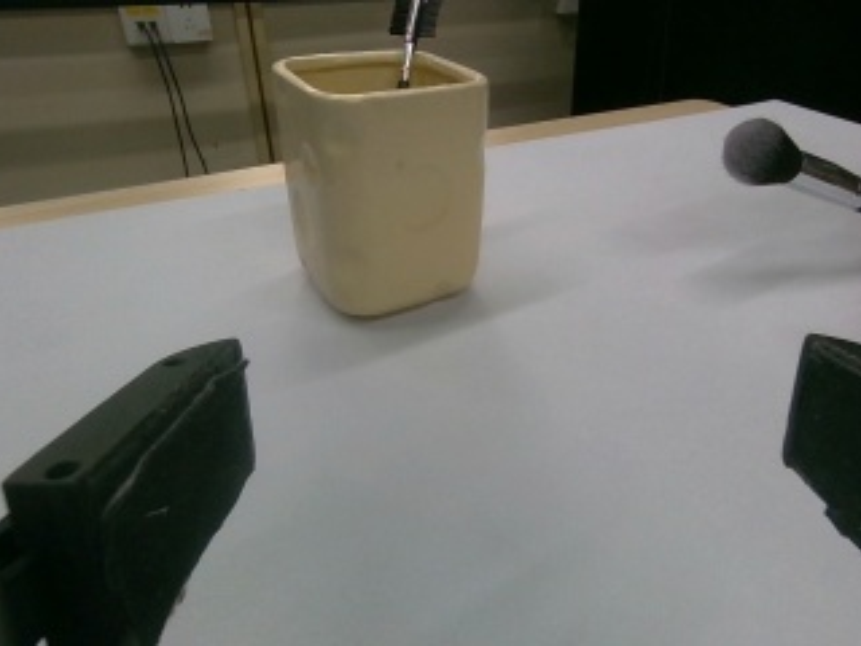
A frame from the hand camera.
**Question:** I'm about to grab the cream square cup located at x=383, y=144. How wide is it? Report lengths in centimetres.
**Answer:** 9.3

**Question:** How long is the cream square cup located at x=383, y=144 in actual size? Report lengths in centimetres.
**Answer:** 13.4

